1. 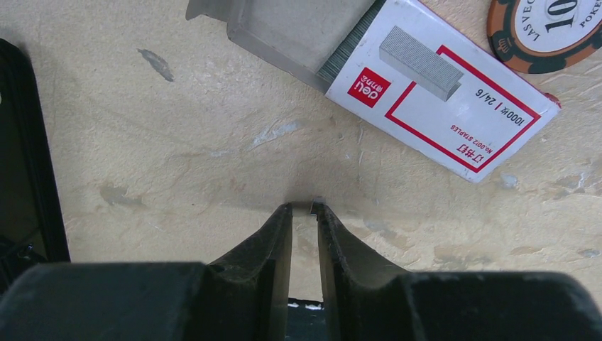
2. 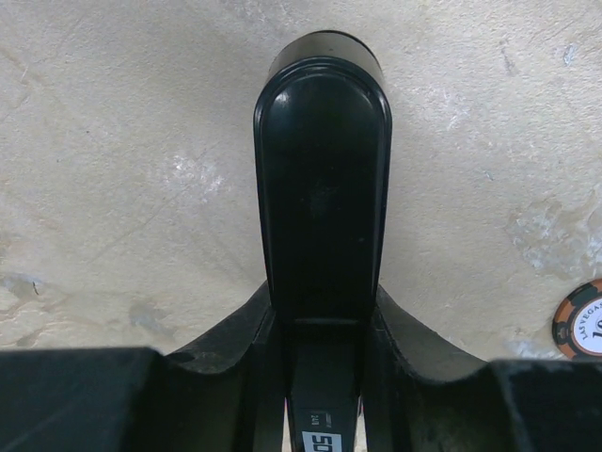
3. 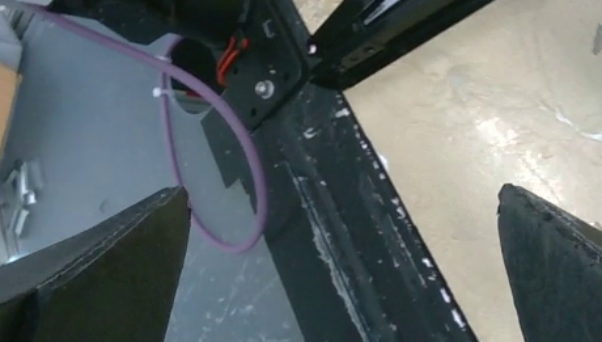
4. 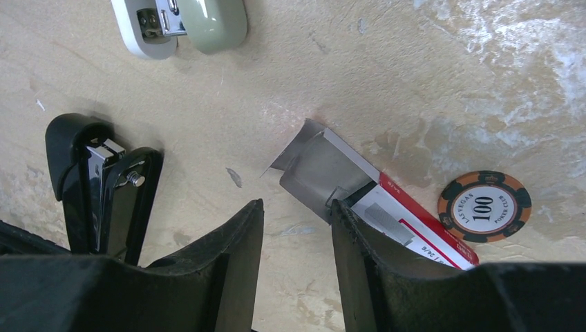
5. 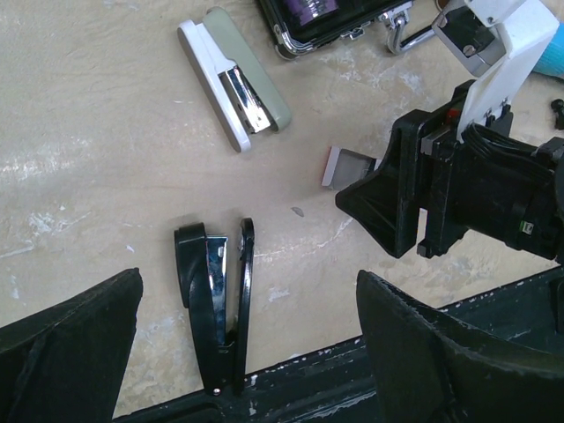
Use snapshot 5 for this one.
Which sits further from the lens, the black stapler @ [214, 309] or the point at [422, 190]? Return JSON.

{"estimate": "black stapler @ [214, 309]"}

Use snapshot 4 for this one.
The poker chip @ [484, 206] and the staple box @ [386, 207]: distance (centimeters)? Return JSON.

{"estimate_cm": 4.7}

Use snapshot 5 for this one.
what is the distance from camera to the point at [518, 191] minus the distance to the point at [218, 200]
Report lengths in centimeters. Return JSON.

{"estimate_cm": -11.7}

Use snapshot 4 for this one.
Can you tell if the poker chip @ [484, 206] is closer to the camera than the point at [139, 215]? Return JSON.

{"estimate": true}

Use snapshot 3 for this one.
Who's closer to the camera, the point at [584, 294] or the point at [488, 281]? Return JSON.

{"estimate": "point at [584, 294]"}

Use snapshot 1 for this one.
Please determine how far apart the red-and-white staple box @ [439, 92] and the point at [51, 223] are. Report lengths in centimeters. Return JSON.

{"estimate_cm": 19.7}

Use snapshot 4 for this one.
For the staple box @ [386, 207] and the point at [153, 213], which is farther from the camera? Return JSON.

{"estimate": "point at [153, 213]"}

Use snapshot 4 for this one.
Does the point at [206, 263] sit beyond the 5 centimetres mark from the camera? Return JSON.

{"estimate": true}

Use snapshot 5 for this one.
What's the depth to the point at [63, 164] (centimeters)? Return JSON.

{"estimate_cm": 27.9}

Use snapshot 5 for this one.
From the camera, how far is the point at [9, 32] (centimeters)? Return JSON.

{"estimate_cm": 25.6}

